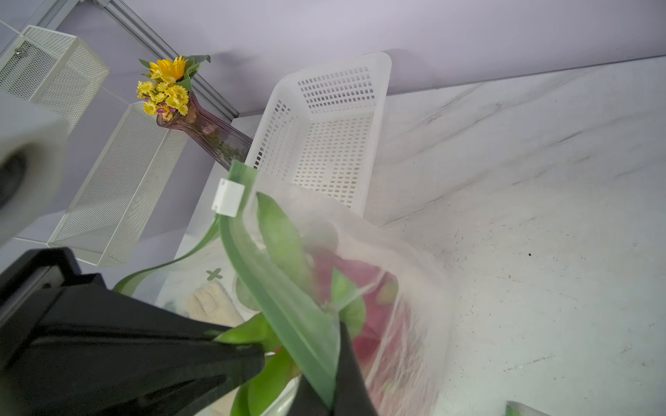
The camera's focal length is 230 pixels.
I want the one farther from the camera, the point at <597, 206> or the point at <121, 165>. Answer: the point at <121, 165>
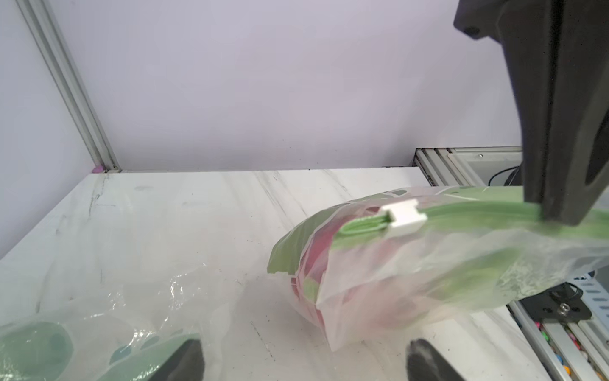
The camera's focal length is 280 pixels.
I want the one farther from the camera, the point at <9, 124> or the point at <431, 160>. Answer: the point at <431, 160>
